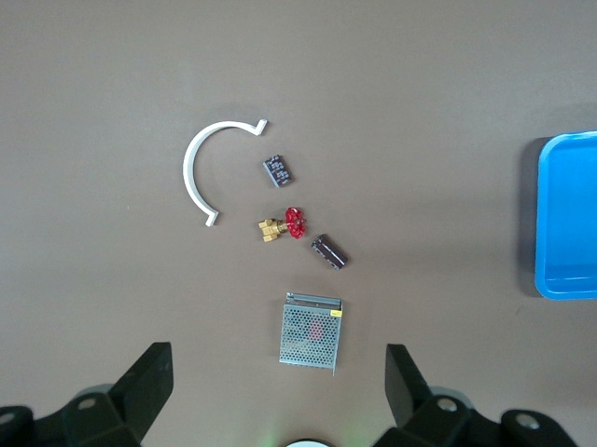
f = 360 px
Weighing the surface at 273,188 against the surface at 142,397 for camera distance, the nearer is the surface at 142,397.
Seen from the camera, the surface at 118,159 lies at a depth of 62 centimetres.
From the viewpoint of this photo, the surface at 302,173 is 61 centimetres away.
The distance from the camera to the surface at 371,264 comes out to 63 centimetres.
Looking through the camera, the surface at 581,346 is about 62 centimetres away.
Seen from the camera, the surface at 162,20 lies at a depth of 58 centimetres.
